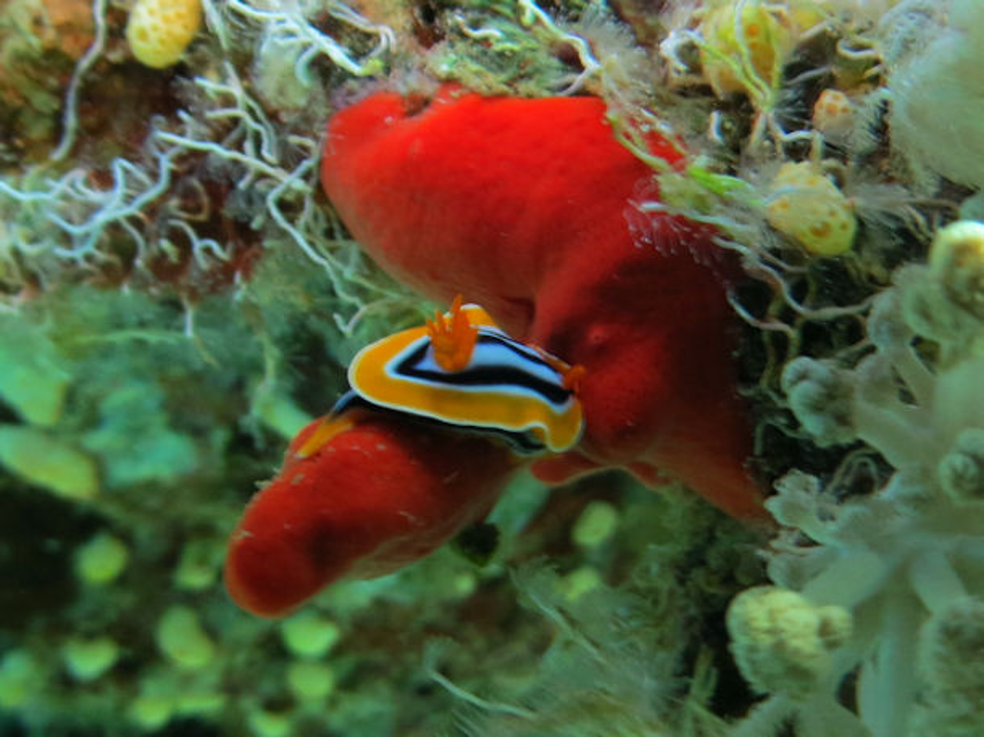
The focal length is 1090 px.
Give me the depth of the yellow sponge at x=810, y=210. I need it in cm. Just the number.
18.8

How far away does the surface at x=575, y=152 sit from the point where this was shot (cm)? Just the number.
20.9

Let me know the depth of the surface at x=116, y=95. I need it in cm. Just the number.
27.6

Depth to the surface at x=879, y=244, please. I need it in cm. Just the number.
19.5

Compute the depth of the surface at x=244, y=5 in camera coordinates. I need it in cm. Just the number.
24.8

